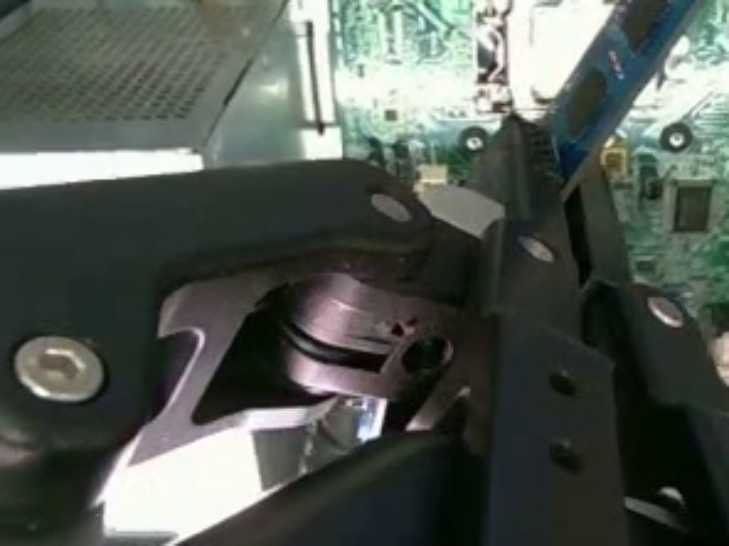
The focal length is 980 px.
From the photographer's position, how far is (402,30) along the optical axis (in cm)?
34.0

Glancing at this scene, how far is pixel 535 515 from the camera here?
0.077 meters

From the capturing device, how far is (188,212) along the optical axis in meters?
0.099

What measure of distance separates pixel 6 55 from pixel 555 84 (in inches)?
6.91

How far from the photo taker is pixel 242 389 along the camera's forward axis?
111mm

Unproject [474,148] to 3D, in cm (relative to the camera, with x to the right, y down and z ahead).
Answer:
(4.1, -4.6, 36.0)

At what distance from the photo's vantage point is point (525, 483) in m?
0.080

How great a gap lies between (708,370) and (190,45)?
19.9cm

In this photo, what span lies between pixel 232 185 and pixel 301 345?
0.021m

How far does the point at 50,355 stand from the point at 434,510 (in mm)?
34

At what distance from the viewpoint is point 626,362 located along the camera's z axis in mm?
116

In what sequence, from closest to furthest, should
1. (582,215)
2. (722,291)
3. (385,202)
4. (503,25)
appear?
(385,202) < (582,215) < (503,25) < (722,291)

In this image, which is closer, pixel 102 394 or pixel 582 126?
pixel 102 394

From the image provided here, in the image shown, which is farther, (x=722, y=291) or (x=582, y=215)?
(x=722, y=291)

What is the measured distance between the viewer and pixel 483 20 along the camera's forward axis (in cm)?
33.1

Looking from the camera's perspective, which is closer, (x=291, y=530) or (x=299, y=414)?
(x=291, y=530)

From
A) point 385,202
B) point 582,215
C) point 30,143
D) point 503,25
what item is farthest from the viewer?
point 503,25

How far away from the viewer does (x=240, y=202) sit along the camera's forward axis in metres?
0.104

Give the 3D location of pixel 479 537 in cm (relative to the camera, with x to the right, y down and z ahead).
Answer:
(0.9, 2.0, 7.3)

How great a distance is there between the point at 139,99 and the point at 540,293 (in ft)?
0.504

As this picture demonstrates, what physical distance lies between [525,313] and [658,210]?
10.71 inches

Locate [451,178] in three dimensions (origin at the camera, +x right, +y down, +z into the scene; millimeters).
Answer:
(33, -36, 367)

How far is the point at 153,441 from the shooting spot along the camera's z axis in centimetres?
9.8
